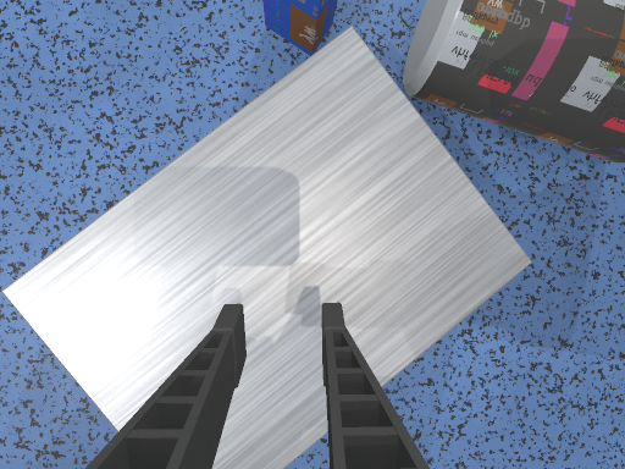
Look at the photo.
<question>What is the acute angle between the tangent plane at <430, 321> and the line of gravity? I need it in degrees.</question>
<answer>Approximately 90 degrees</answer>
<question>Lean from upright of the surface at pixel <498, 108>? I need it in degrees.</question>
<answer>Approximately 13 degrees</answer>
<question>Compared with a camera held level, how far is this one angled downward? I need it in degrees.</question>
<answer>Approximately 86 degrees</answer>
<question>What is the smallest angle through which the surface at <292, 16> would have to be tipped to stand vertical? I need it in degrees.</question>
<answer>Approximately 0 degrees</answer>
